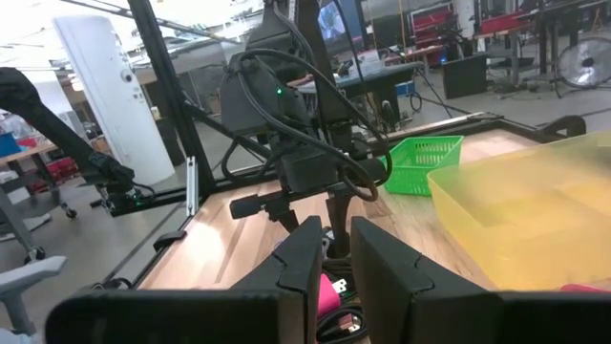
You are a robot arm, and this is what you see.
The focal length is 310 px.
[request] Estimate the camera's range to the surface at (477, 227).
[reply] 30.5 centimetres
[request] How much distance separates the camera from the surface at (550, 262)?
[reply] 27.0 centimetres
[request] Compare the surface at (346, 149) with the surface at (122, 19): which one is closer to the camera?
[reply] the surface at (346, 149)
